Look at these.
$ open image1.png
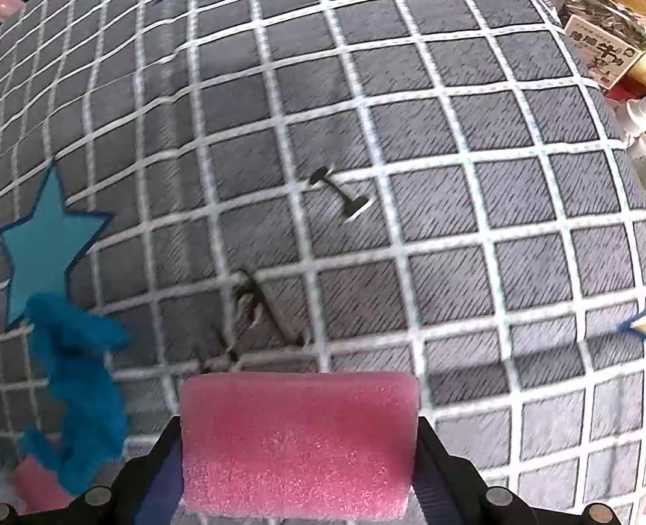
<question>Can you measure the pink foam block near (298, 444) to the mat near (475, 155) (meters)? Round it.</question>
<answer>0.15m</answer>
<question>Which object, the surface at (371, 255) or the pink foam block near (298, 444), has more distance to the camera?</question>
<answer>the surface at (371, 255)</answer>
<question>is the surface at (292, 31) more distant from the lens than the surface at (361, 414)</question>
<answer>yes</answer>
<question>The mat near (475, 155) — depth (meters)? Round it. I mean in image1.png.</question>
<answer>0.16m</answer>
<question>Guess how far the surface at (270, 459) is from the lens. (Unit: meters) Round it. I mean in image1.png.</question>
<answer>0.09m</answer>
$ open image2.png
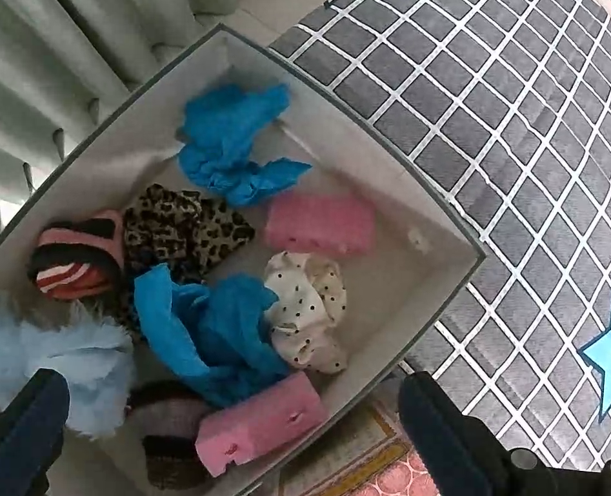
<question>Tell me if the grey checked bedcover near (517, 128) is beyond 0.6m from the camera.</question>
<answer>no</answer>
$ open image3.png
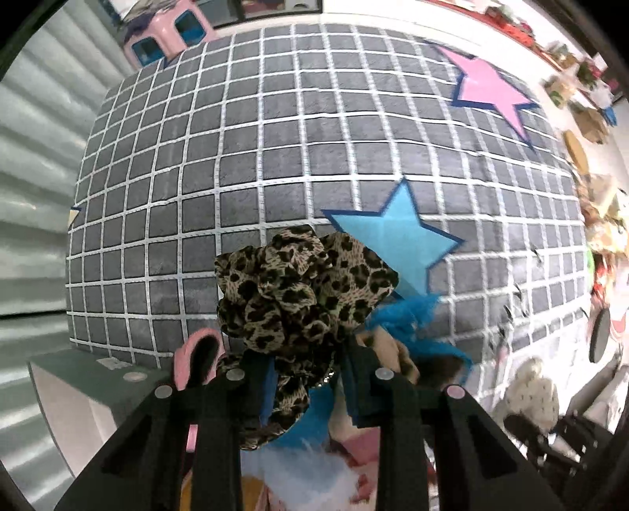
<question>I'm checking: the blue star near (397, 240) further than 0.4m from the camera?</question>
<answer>no</answer>
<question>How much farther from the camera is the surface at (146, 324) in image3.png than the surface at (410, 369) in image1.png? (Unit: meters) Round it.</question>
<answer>0.03m</answer>
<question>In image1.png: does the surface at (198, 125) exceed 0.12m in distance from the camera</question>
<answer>yes</answer>
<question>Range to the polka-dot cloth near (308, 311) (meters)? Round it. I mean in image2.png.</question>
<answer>0.22m</answer>
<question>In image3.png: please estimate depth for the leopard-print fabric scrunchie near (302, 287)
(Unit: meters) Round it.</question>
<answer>0.09m</answer>
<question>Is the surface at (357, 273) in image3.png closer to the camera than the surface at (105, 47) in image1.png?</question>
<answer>yes</answer>
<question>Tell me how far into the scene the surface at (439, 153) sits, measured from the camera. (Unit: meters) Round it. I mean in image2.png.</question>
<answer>0.30m</answer>
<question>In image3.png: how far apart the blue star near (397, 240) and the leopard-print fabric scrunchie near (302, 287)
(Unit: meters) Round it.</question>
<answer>0.12m</answer>
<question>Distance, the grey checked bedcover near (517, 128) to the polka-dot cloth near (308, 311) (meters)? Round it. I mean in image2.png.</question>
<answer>0.25m</answer>
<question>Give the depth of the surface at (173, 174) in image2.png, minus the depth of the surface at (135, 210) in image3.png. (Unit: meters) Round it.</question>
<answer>0.09m</answer>
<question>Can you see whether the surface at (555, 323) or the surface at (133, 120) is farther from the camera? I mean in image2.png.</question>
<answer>the surface at (555, 323)</answer>
